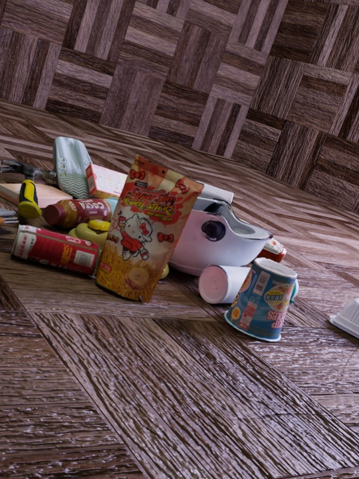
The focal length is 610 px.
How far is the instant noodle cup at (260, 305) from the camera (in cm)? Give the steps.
Endpoints: (279, 263), (248, 335)
Actual span ~ 12.6 cm
Span in pixels = sqrt((279 - 248)**2 + (335 - 263)**2) = 78 px
Depth = focal length * actual span / span in pixels = 610 * 12.6 / 78 = 98.5 cm
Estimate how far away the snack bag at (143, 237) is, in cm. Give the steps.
Endpoints: (169, 169), (112, 292)
Actual span ~ 21.1 cm
Span in pixels = sqrt((169 - 112)**2 + (292 - 169)**2) = 136 px
Depth = focal length * actual span / span in pixels = 610 * 21.1 / 136 = 94.6 cm
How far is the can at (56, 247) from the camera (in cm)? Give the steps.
Endpoints: (13, 240), (97, 261)
Actual span ~ 13.6 cm
Span in pixels = sqrt((97 - 13)**2 + (261 - 240)**2) = 87 px
Depth = focal length * actual span / span in pixels = 610 * 13.6 / 87 = 95.4 cm
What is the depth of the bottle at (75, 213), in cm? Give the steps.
Endpoints: (42, 215), (114, 210)
Actual span ~ 14.4 cm
Span in pixels = sqrt((114 - 42)**2 + (215 - 210)**2) = 72 px
Depth = focal length * actual span / span in pixels = 610 * 14.4 / 72 = 122.0 cm
